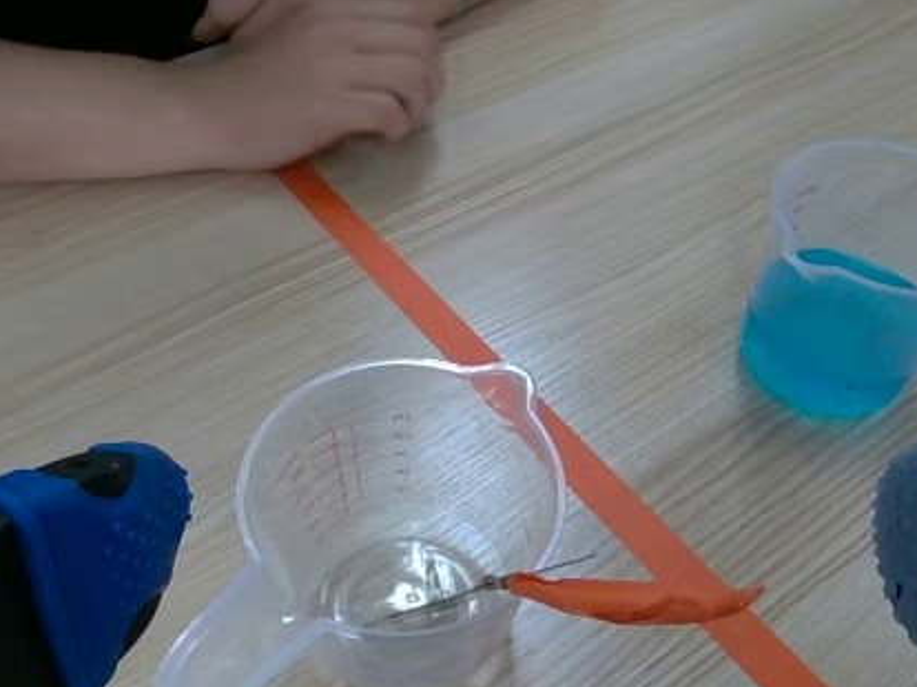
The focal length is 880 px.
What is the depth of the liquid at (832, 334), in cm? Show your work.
Actual size ≈ 6.9 cm
Endpoints: (754, 301), (916, 371)
Size in pixels = √((916 - 754)² + (371 - 301)²) = 176 px
Distance from the camera = focal length × actual size / size in pixels = 880 × 6.9 / 176 = 34.5 cm
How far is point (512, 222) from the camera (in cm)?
45.1
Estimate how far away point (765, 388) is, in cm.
38.2
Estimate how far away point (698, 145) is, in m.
0.50
